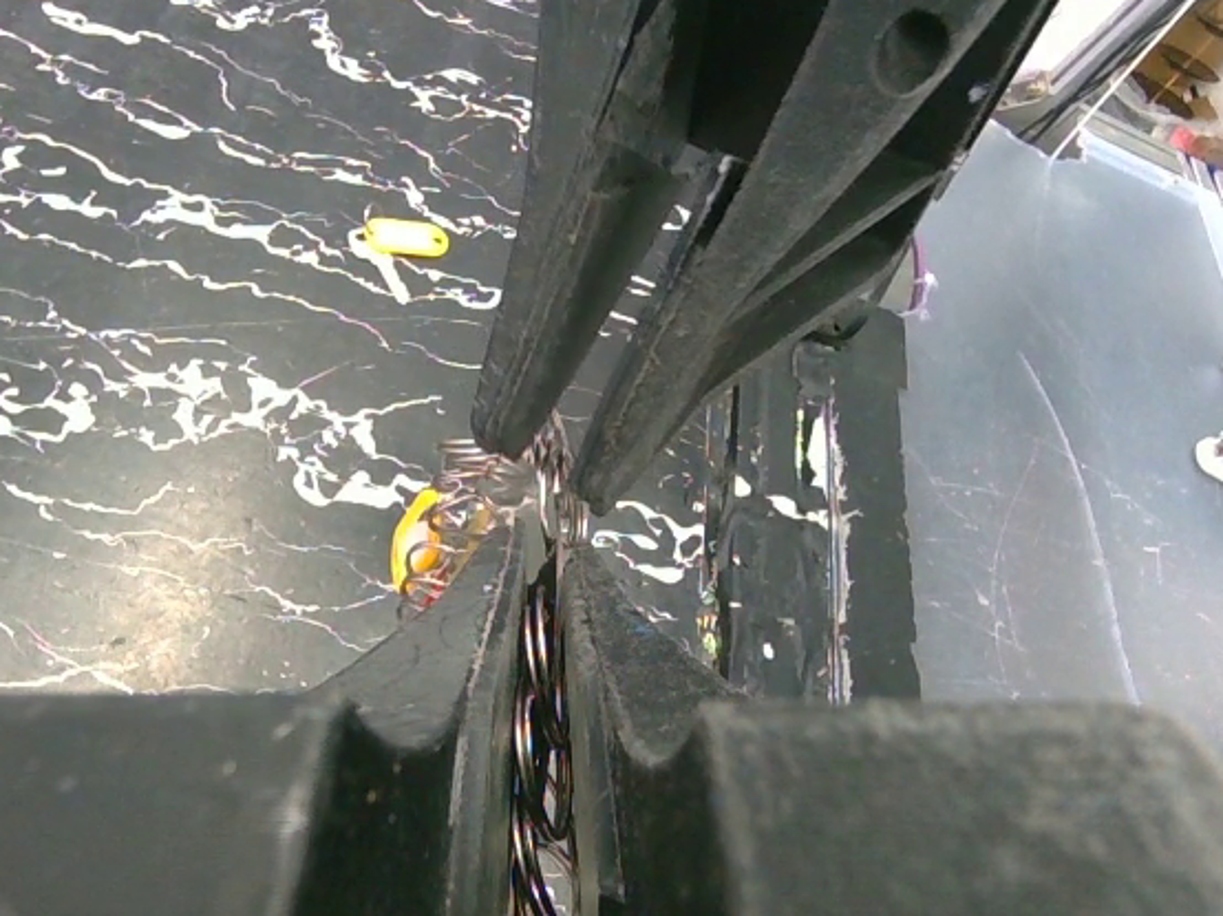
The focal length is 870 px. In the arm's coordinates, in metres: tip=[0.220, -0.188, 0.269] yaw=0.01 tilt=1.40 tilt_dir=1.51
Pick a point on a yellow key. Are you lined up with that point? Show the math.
Yellow key: pixel (385, 235)
Where the gripper would land if lowered straight down: (329, 775)
Error right in the image ≈ -0.007 m, ignoring height (the point only appears right of the landing spot because of the viewpoint)
Error up in the image ≈ 0.287 m
Image right, in the arm's axes = (cos(yaw), sin(yaw)) = (cos(0.01), sin(0.01)) = (1.000, 0.010)
Image up, in the arm's axes = (-sin(yaw), cos(yaw)) = (-0.010, 1.000)
Move = error right × image right + error up × image up = -0.007 × (1.000, 0.010) + 0.287 × (-0.010, 1.000) = (-0.010, 0.287) m
Target = tip + move = (0.220, -0.188) + (-0.010, 0.287) = (0.210, 0.099) m
Distance to move = √((-0.010)² + 0.287²) = 0.287 m
Lined up (within 0.02 m)? 0.287 ≥ 0.02, so no
